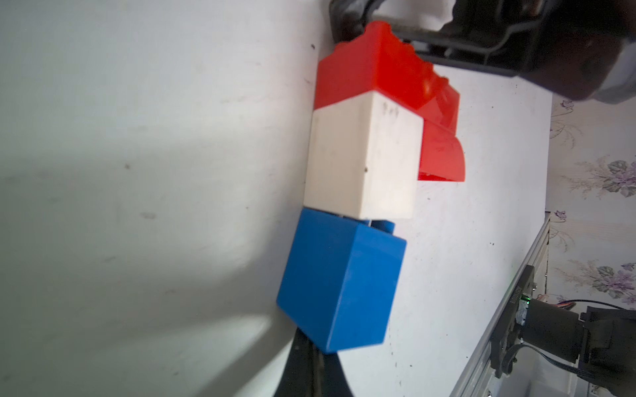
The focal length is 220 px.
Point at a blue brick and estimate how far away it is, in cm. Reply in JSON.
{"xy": [336, 292], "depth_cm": 7.3}
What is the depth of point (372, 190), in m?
0.07
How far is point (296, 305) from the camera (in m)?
0.08
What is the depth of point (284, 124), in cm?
8.3
